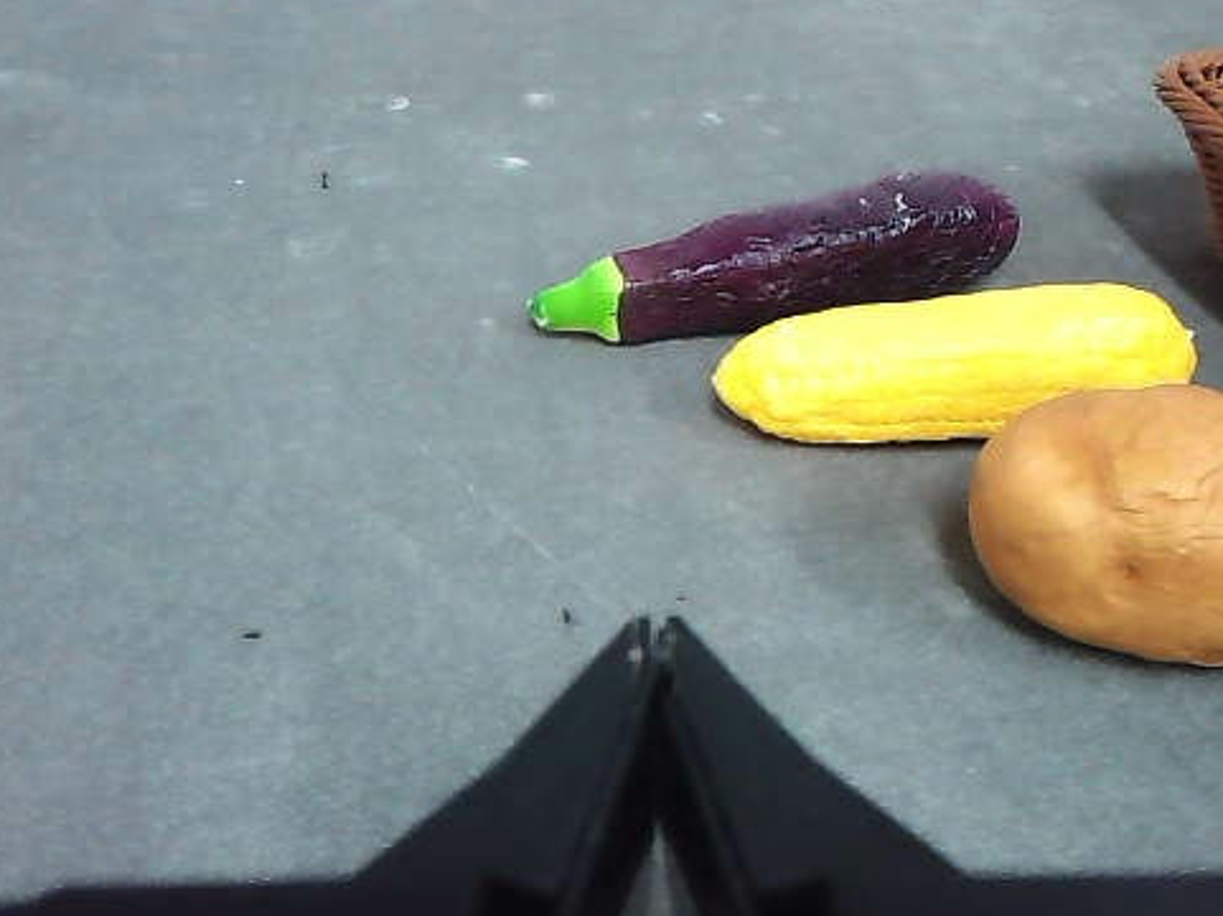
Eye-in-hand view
Q1. Where is the potato located with respect to the camera? Answer as x, y, z in millimeters, with axes x right, y down, z forward.
A1. (111, 20, 239)

Q2. Estimate the offset from the camera to the yellow corn cob in millimeters, expressed along x right, y down, z forward.
A2. (83, -16, 318)

Q3. how far is the eggplant from the camera along each axis (x right, y down, z forward)? give three numbers in millimeters.
A3. (48, -56, 374)

